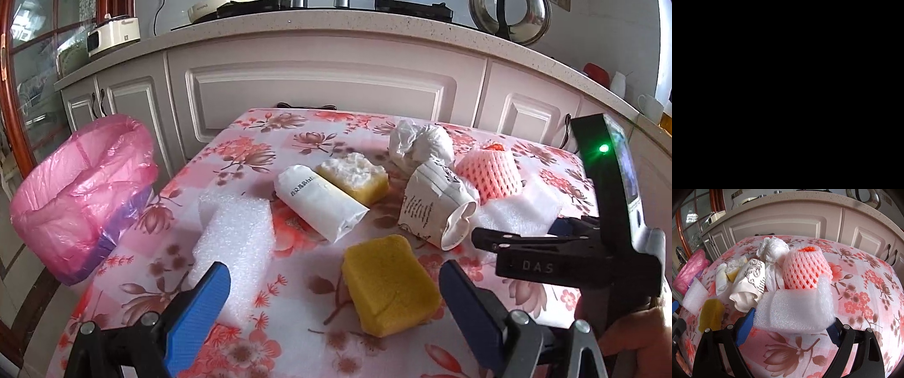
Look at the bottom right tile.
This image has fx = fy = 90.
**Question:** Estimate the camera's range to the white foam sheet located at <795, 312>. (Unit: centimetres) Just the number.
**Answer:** 9.4

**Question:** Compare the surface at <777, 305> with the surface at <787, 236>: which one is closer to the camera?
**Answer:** surface at <777, 305>

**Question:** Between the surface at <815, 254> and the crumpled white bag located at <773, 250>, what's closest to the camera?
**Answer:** surface at <815, 254>

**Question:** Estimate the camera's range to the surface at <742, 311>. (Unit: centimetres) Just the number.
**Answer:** 12.7

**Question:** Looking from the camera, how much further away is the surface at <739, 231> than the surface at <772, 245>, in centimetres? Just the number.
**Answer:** 28.5

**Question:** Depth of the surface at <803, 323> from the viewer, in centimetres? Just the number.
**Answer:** 8.6

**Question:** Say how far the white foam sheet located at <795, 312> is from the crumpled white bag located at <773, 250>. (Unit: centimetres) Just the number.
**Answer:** 11.8

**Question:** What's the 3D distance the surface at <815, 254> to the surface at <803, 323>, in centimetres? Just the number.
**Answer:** 9.0

